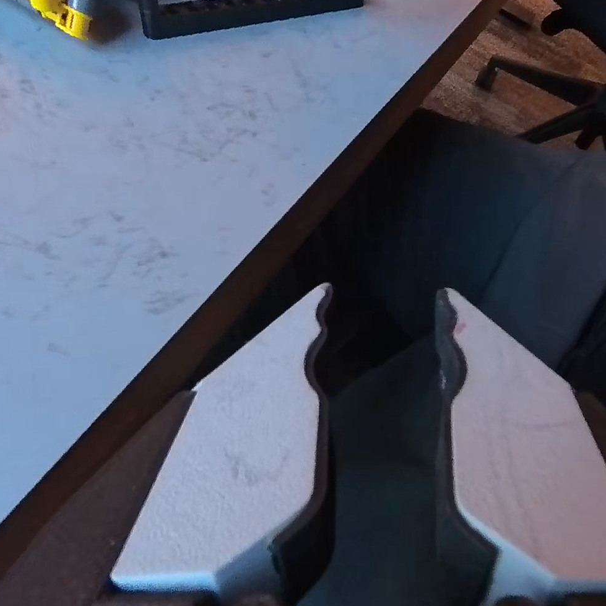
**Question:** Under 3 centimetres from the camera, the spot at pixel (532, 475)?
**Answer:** No

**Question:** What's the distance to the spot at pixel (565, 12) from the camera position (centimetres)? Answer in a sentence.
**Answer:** From the viewpoint of this photo, the spot at pixel (565, 12) is 91.9 centimetres away.

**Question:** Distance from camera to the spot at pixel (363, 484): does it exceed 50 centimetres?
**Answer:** No

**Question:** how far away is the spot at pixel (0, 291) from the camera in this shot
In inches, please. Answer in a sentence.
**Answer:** The distance from the camera to the spot at pixel (0, 291) is 5.7 inches.

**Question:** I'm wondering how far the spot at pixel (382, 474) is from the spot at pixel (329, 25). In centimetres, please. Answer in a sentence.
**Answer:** As the crow flies, the spot at pixel (329, 25) to the spot at pixel (382, 474) is 20.1 centimetres.

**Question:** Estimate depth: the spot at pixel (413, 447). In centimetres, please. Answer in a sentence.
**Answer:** Along the camera's viewing axis, the spot at pixel (413, 447) is 22.4 centimetres out.

